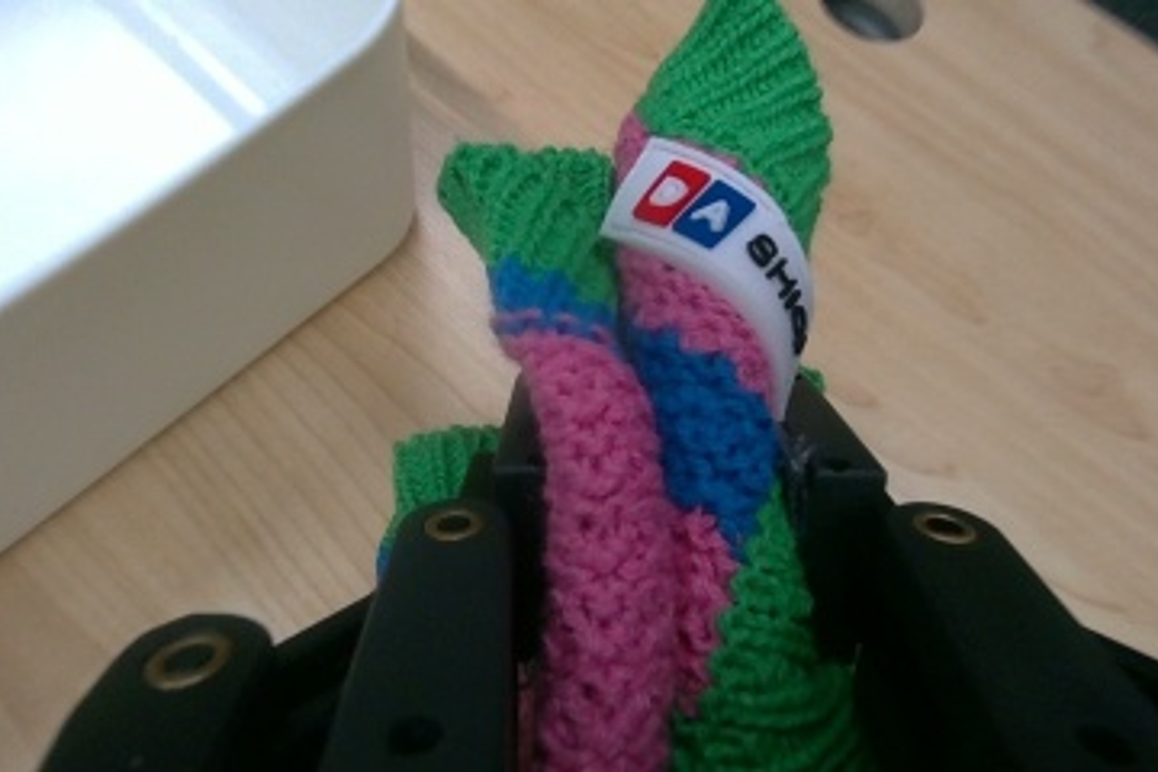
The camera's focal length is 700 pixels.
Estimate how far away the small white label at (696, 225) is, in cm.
8.7
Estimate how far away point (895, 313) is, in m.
0.251
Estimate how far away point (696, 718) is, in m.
0.069
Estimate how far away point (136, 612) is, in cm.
18.6
